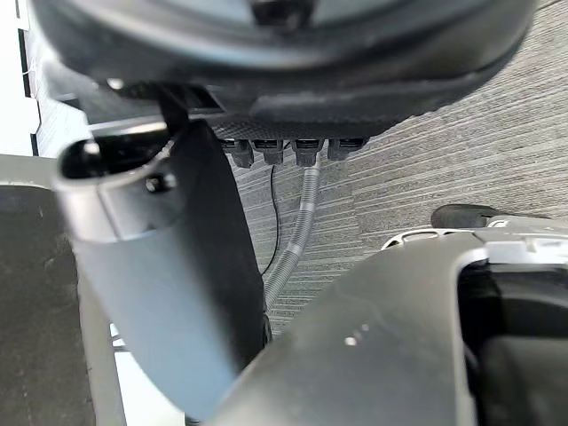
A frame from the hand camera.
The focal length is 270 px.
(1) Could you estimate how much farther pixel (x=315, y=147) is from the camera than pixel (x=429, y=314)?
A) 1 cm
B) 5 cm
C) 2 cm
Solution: B
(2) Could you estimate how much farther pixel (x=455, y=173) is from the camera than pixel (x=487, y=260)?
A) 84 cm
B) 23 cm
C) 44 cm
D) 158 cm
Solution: C
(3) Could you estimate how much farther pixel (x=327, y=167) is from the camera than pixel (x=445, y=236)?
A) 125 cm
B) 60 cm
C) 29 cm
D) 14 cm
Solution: B
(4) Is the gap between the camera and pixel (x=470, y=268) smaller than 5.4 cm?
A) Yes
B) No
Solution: B
